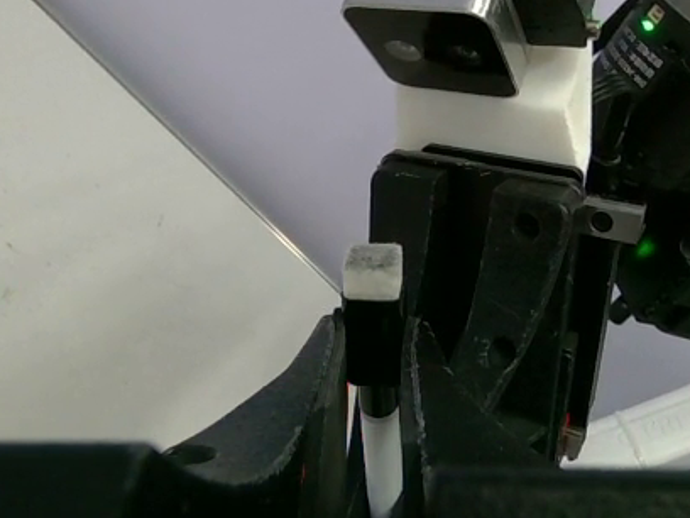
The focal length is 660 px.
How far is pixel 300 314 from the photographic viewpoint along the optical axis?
709 mm

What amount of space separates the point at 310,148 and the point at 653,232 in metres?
0.552

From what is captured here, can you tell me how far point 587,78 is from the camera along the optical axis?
18.1 centimetres

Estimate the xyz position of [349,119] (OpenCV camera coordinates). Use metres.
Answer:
(0.006, -0.158, 0.755)

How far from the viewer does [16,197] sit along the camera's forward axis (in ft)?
1.902

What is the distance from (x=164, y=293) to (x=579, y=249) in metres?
0.484

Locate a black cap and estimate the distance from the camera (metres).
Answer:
[372,336], 0.137 metres

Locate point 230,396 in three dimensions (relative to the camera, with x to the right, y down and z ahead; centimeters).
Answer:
(-9.7, 11.8, 58.0)

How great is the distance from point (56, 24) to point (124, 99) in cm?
11.8

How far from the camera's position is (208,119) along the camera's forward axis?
819mm

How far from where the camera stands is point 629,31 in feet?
0.722

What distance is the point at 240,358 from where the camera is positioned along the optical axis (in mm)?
617

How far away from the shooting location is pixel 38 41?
0.737 m

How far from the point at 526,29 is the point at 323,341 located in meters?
0.099

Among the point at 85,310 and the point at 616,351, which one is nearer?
the point at 85,310

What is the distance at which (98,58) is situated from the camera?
31.89 inches

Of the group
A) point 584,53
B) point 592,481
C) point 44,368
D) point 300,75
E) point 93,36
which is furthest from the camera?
point 93,36

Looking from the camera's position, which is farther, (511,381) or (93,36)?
(93,36)
